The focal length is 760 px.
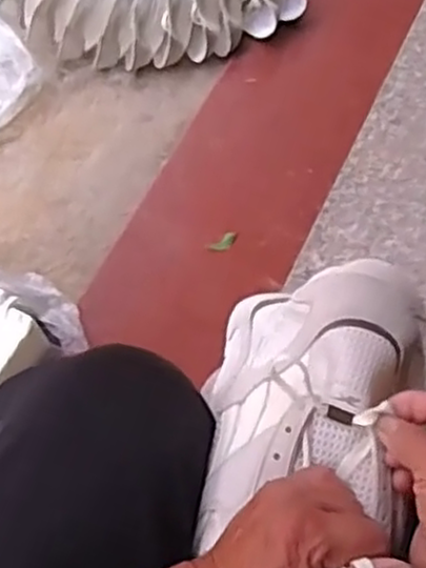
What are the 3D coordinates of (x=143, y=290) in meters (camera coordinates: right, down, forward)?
(-0.084, 0.008, 0.938)

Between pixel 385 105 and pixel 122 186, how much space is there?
39.6 cm

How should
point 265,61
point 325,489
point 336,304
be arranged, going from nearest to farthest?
1. point 325,489
2. point 336,304
3. point 265,61

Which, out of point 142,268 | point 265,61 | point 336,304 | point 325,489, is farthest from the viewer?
point 265,61

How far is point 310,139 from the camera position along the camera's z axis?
104.9cm

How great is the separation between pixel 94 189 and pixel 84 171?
3.2 cm

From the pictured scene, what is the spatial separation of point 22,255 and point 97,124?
220 millimetres

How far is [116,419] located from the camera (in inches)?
17.44

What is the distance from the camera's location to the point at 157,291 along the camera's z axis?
941 millimetres

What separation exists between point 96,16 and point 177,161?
0.789ft

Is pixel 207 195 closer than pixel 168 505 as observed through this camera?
No

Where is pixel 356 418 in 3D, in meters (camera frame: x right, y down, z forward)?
(0.083, 0.078, 0.436)

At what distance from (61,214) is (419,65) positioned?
57.1 centimetres

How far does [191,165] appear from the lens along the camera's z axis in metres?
1.015

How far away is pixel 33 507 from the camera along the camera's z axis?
412 millimetres

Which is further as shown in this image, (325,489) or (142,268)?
(142,268)

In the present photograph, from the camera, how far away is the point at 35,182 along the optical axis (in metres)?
1.038

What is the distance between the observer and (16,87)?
42.44 inches

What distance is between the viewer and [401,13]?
1150 mm

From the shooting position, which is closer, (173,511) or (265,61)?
(173,511)

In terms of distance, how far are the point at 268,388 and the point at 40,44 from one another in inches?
30.57

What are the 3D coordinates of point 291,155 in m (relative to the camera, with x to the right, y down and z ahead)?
(0.109, -0.178, 1.035)

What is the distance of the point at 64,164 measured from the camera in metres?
1.051
